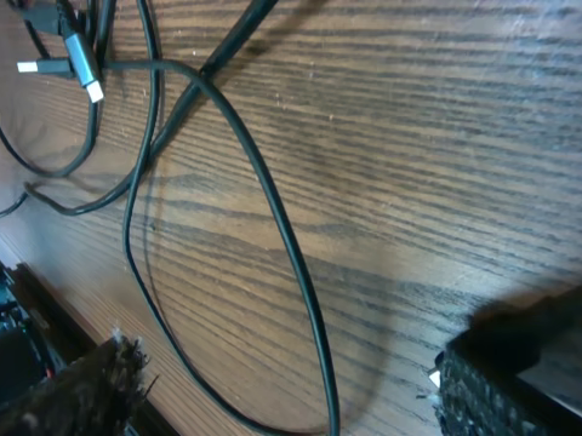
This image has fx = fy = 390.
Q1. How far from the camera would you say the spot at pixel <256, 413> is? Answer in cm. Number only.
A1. 19.2

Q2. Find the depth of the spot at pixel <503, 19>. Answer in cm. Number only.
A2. 7.4

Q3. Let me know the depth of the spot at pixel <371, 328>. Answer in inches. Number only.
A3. 4.8

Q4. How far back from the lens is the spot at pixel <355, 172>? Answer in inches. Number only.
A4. 4.3

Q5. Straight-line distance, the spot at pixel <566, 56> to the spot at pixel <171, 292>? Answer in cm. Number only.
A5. 19.9

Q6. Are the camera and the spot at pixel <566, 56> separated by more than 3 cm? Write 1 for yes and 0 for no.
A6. 1

